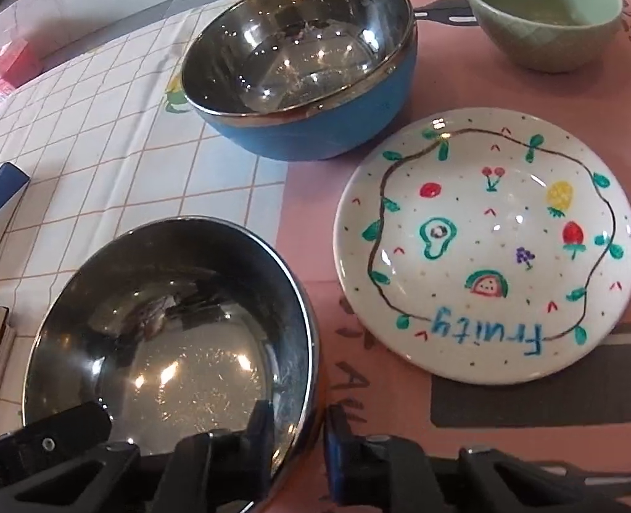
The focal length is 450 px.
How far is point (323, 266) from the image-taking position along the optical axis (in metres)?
0.230

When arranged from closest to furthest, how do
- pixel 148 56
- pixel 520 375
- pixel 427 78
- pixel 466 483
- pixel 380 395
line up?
pixel 466 483
pixel 520 375
pixel 380 395
pixel 427 78
pixel 148 56

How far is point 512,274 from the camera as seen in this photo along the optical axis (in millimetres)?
194

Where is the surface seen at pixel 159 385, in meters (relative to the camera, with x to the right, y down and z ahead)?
(-0.064, 0.052, 0.176)

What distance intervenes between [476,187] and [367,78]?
0.253 feet

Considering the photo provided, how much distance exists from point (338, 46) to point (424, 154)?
0.078 m

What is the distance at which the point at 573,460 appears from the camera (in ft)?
0.507

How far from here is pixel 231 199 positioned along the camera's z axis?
27.1 centimetres

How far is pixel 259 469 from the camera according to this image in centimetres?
8.6

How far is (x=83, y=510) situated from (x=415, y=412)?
0.499 ft

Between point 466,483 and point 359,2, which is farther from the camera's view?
point 359,2

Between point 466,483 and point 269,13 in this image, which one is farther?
point 269,13

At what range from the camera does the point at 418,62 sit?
0.280 meters

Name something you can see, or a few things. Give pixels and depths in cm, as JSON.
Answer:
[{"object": "blue bowl", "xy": [308, 68], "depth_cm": 24.8}]

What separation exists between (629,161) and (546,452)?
15.9cm

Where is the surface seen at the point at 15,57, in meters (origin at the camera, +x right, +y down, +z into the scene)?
(-1.108, -0.788, 1.358)

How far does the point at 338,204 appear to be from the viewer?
24.6cm

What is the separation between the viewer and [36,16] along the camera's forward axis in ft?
4.435
